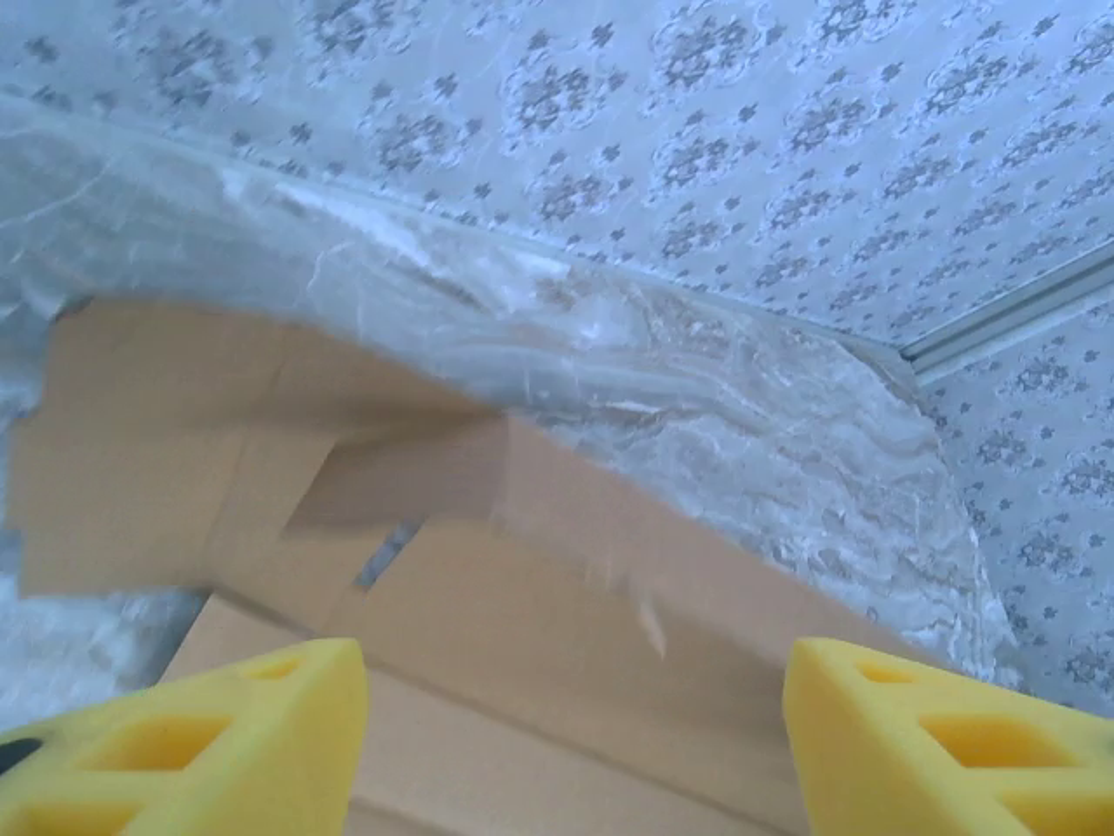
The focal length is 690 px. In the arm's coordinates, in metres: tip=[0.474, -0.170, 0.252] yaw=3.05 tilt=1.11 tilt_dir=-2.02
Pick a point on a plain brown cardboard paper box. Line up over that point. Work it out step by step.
Plain brown cardboard paper box: pixel (237, 453)
Going straight down, the gripper lands at: (227, 770)
Offset right in the image ≈ -0.039 m
Offset up in the image ≈ 0.070 m
Image right, in the arm's axes = (cos(yaw), sin(yaw)) = (cos(3.05), sin(3.05)) = (-0.996, 0.091)
Image up, in the arm's axes = (-sin(yaw), cos(yaw)) = (-0.091, -0.996)
Move = offset right * image right + offset up * image up = -0.039 * (-0.996, 0.091) + 0.070 * (-0.091, -0.996) = (0.032, -0.073) m
Goal = tip + move = (0.474, -0.170) + (0.032, -0.073) = (0.506, -0.243) m
Distance to move = sqrt(0.032^2 + (-0.073)^2) = 0.080 m
Lined up to begin with (within 0.02 m)? 0.080 >= 0.02, so no
